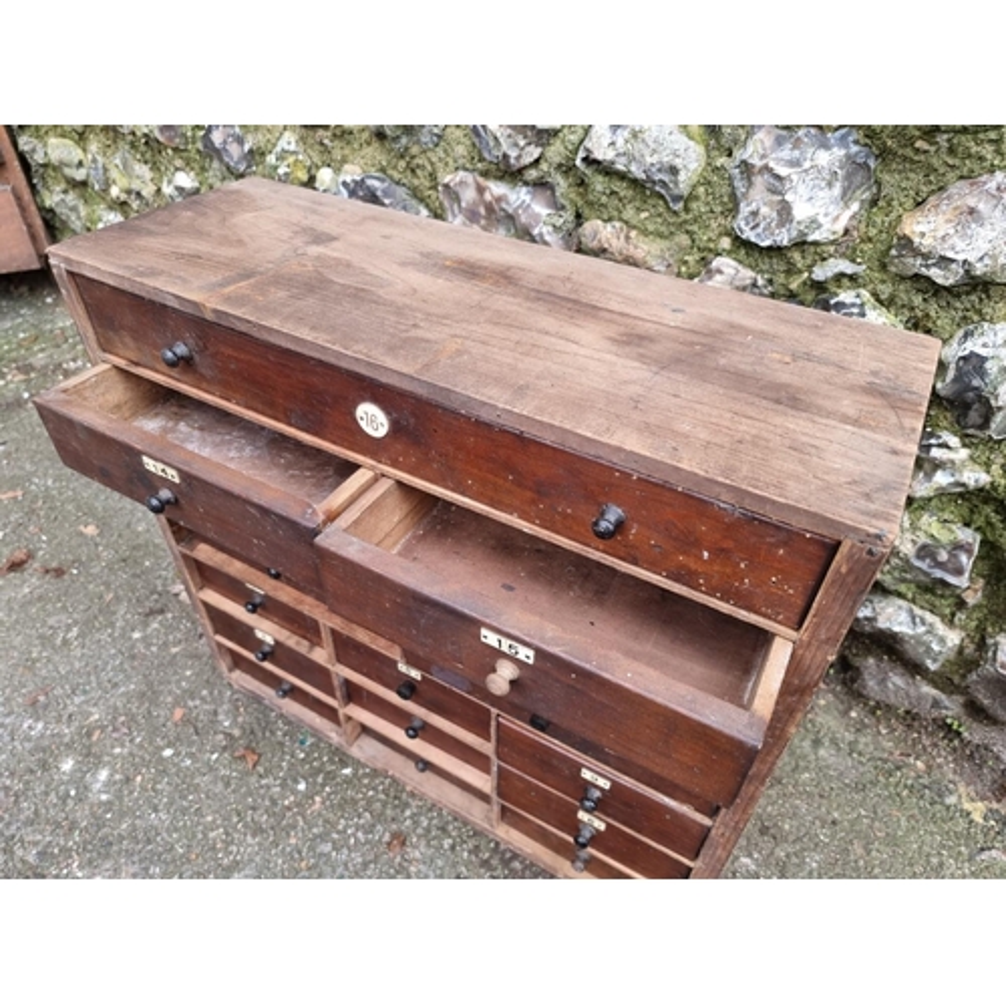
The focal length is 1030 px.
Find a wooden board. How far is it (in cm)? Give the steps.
Position in the image: (554, 349)
Edge pixels: (59, 246), (910, 445)
Span in pixels = sqrt((910 - 59)^2 + (445 - 246)^2) = 874 px
Actual span: about 56.6 cm
Depth = focal length * actual span / span in pixels = 1030 * 56.6 / 874 = 66.7 cm
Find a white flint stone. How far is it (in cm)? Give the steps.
Position in the image: (799, 186)
Edge pixels: (739, 204), (876, 161)
Span in pixels = sqrt((876 - 739)^2 + (204 - 161)^2) = 144 px
Actual span: about 11.2 cm
Depth = focal length * actual span / span in pixels = 1030 * 11.2 / 144 = 80.1 cm
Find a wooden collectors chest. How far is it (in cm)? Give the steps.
Position in the image: (495, 499)
Edge pixels: (55, 270), (833, 650)
Span in pixels = sqrt((833 - 55)^2 + (650 - 270)^2) = 866 px
Actual span: about 57.4 cm
Depth = focal length * actual span / span in pixels = 1030 * 57.4 / 866 = 68.3 cm
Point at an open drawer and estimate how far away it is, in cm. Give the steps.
Position in the image: (558, 640)
Edge pixels: (324, 532), (763, 733)
Span in pixels = sqrt((763 - 324)^2 + (733 - 532)^2) = 483 px
Actual span: about 29.9 cm
Depth = focal length * actual span / span in pixels = 1030 * 29.9 / 483 = 63.8 cm
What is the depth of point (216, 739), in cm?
99.5
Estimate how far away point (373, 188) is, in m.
1.013
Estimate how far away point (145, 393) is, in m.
0.837
